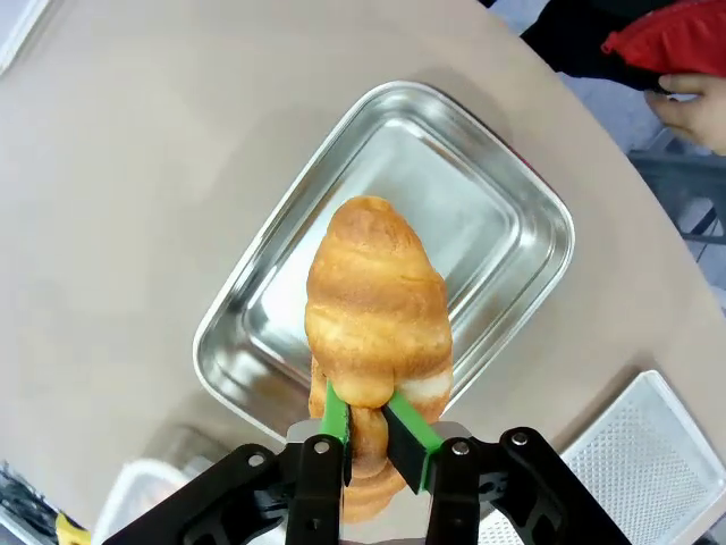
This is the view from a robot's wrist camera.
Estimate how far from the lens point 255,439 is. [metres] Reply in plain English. It's about 0.277 m away.
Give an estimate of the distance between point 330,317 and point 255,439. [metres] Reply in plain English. My estimate is 0.199 m.
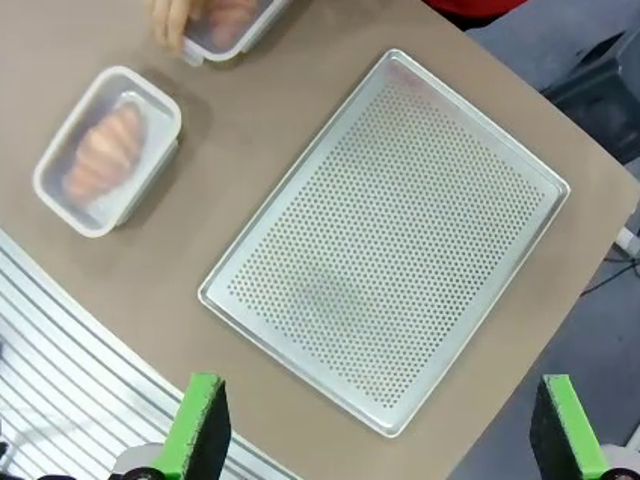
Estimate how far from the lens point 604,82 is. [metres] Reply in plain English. It's about 1.230 m away.
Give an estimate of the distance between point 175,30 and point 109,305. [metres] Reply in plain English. My estimate is 0.350 m.
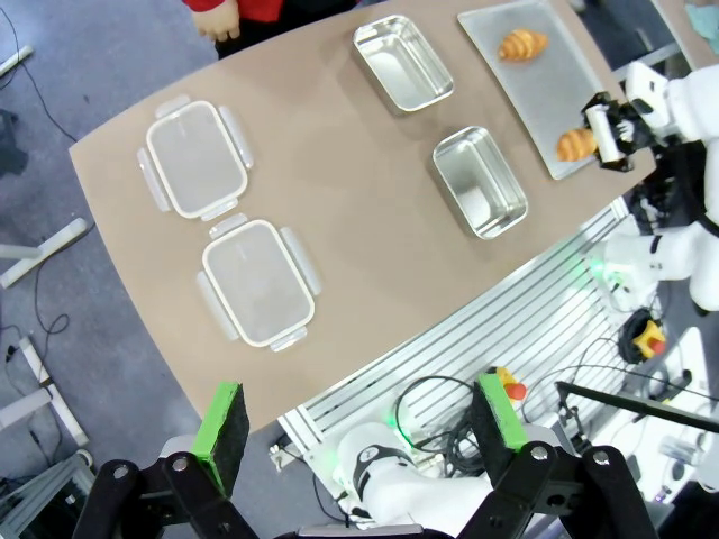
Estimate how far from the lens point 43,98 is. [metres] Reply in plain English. It's about 1.253 m away.
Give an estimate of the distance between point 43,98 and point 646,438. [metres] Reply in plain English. My estimate is 2.589 m.
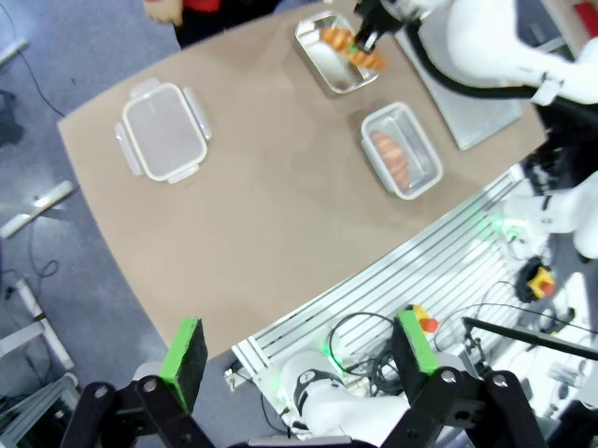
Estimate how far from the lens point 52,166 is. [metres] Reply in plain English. It's about 1.290 m away.
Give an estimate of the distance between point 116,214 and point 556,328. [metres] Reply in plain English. My estimate is 1.416 m.
